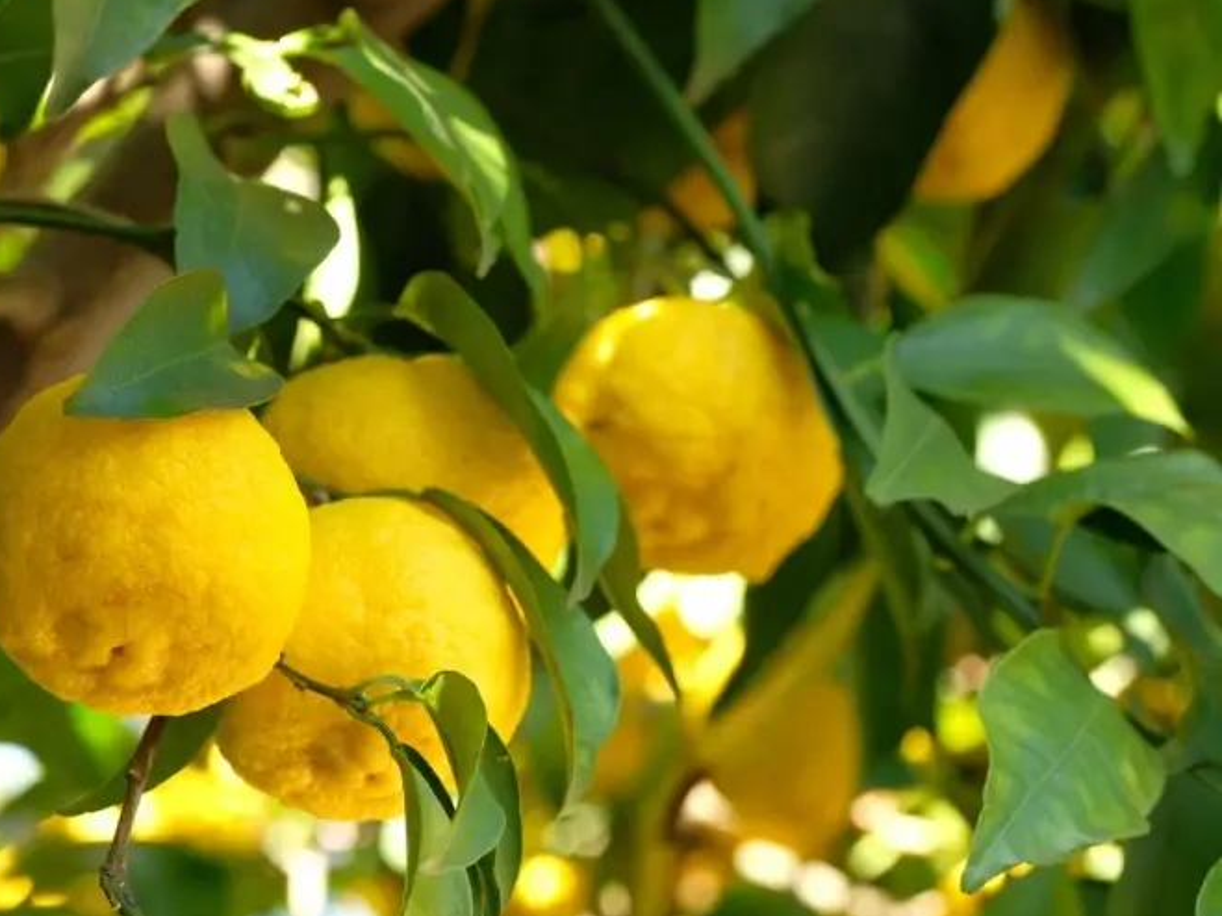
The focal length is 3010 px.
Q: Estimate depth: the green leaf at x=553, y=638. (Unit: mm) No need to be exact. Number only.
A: 664
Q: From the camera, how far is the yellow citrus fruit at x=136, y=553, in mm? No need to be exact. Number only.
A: 614
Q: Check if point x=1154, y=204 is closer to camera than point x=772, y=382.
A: no
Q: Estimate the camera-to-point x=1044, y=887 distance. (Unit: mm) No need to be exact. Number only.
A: 808
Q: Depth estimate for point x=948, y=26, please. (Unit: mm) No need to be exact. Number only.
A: 867
